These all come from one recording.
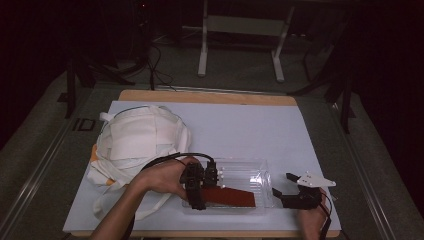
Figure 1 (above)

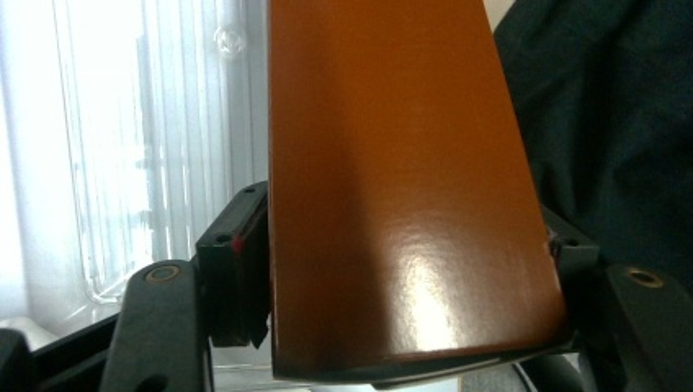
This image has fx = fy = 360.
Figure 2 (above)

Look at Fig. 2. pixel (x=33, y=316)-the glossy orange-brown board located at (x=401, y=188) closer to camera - The glossy orange-brown board located at (x=401, y=188).
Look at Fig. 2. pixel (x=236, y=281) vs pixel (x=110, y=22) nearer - Pixel (x=236, y=281).
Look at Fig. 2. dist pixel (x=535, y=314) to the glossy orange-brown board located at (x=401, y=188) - 36 millimeters.
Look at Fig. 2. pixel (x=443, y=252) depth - 71 millimeters.
